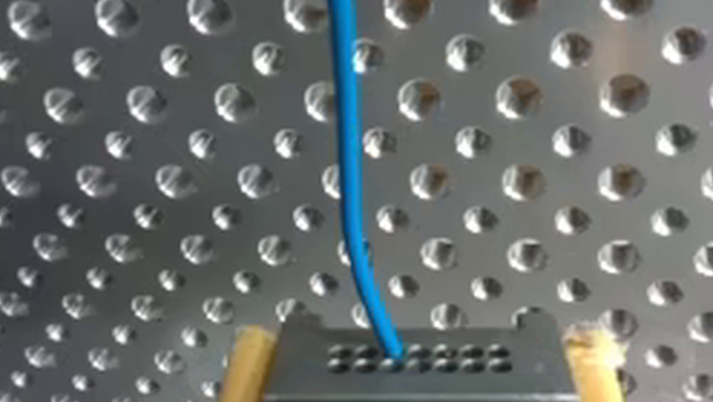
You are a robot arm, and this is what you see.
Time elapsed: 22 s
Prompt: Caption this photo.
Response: Blue cable above a dimpled surface

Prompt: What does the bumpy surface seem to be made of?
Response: It seems to be made of shiny grey metal.

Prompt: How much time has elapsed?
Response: 22 seconds

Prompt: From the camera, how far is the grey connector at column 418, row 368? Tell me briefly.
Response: Somewhere near 11.2 cm.

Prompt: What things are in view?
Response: A blue cable, a dark grey block with two rows of small holes or bumps, two tan finger-like pieces and a shiny dimpled surface.

